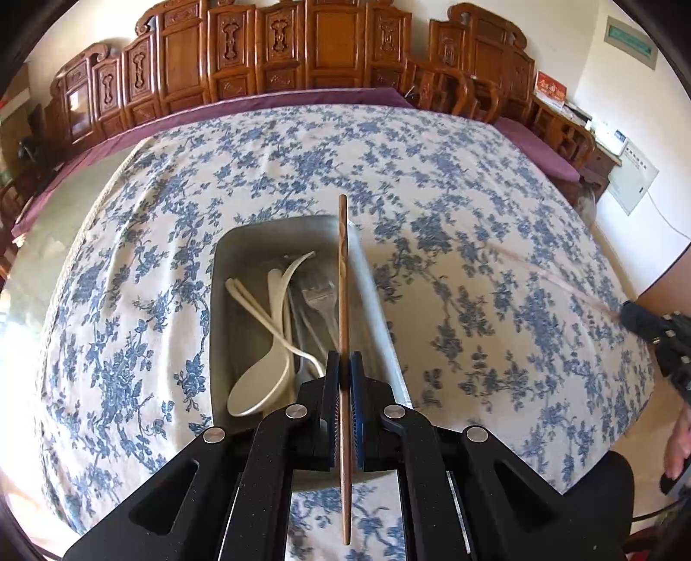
Query: Which has the larger depth value, point (393, 270) or the brown chopstick at (343, 276)?
Result: point (393, 270)
Query: Need the farther of point (541, 386) and point (356, 80) from the camera.
Result: point (356, 80)
Query: How far is point (297, 420) from where the picture was taken?
Result: 7.6 cm
